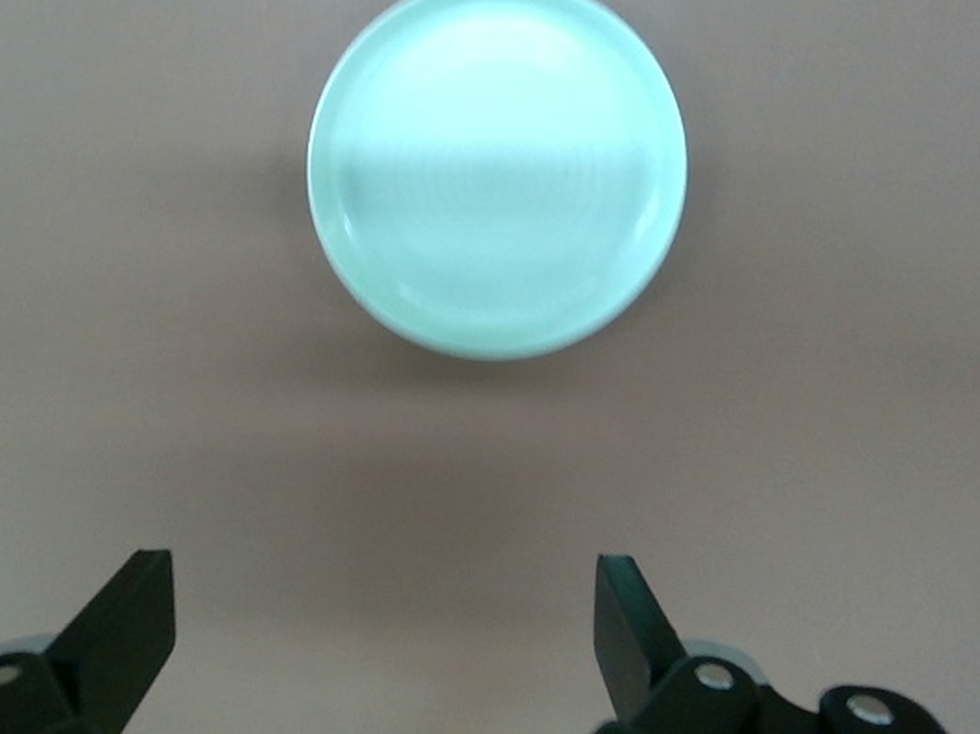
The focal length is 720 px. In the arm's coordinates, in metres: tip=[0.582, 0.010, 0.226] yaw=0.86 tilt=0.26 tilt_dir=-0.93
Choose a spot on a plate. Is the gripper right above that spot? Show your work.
Plate: at (497, 163)
Going straight down, the gripper lands at: (436, 269)
Offset right in the image ~ 0.031 m
Offset up in the image ~ 0.056 m
Image right, in the arm's axes = (cos(yaw), sin(yaw)) = (cos(0.86), sin(0.86)) = (0.652, 0.758)
Image up, in the arm's axes = (-sin(yaw), cos(yaw)) = (-0.758, 0.652)
Move = offset right * image right + offset up * image up = 0.031 * (0.652, 0.758) + 0.056 * (-0.758, 0.652) = (-0.022, 0.060) m
New position = tip + move = (0.582, 0.010) + (-0.022, 0.060) = (0.560, 0.070) m
Length of the move = sqrt((-0.022)**2 + 0.060**2) = 0.064 m
Lined up (within 0.02 m)? 0.064 >= 0.02, so no
